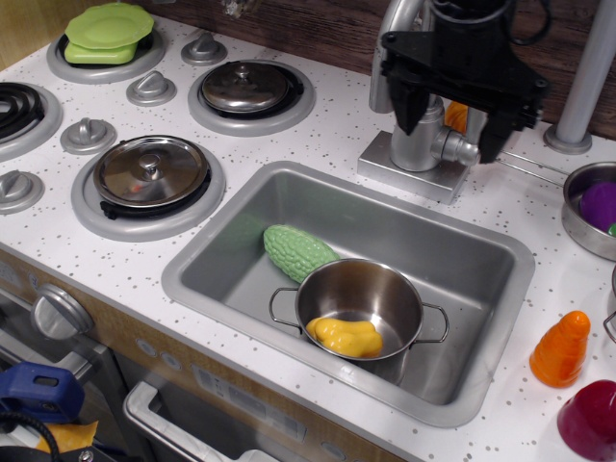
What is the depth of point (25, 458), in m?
0.268
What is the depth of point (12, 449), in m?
0.271
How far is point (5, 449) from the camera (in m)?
0.272
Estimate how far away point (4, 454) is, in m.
0.270
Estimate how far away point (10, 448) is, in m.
0.272
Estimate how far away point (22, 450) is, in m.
0.271
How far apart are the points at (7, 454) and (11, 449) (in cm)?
0.3
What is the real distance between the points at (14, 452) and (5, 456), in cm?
0.4
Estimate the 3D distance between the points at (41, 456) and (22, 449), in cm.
1.1
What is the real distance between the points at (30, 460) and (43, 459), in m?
0.006
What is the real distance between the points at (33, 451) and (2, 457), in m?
0.014
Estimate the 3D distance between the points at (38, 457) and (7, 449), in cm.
1.7
